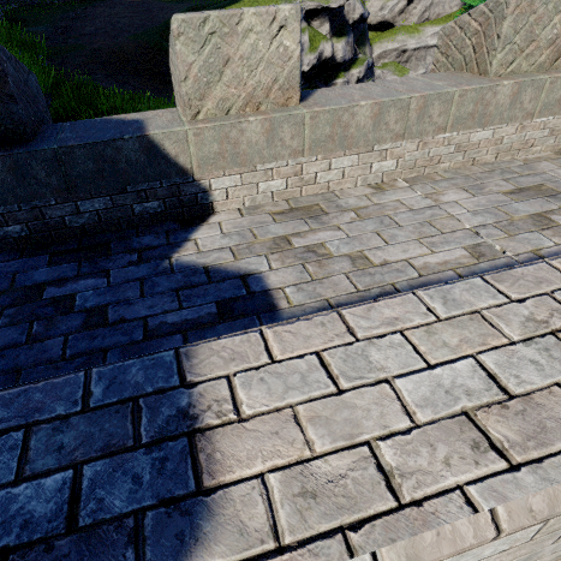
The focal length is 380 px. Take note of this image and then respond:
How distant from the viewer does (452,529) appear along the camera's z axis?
1.13m

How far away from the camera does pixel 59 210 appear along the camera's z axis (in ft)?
13.3

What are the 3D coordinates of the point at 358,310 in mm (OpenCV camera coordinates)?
(352, 136, 1806)

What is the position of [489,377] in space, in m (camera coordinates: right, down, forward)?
(0.77, 0.36, 1.52)

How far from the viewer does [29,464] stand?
123 cm

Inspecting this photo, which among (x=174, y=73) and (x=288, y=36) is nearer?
(x=288, y=36)

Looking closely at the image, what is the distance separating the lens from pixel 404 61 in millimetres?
34451

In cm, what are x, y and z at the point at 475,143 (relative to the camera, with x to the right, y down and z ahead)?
(260, -186, 537)

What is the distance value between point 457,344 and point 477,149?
4.74 meters

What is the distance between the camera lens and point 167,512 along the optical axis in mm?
1132

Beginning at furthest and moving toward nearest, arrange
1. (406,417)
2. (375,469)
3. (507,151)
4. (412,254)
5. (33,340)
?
1. (507,151)
2. (412,254)
3. (33,340)
4. (406,417)
5. (375,469)

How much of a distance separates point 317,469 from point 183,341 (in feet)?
6.61

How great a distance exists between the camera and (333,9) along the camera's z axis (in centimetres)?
2155

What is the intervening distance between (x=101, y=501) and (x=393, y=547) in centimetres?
85

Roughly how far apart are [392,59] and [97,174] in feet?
122

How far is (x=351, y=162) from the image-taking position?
491 centimetres

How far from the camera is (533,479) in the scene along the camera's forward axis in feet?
4.03

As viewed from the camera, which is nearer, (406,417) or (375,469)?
(375,469)

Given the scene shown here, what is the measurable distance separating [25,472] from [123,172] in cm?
346

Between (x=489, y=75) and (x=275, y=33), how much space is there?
9.85 feet

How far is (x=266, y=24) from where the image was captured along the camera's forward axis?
391cm

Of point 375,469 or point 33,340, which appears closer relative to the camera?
point 375,469

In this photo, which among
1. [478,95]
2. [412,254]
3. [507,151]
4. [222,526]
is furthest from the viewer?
[507,151]
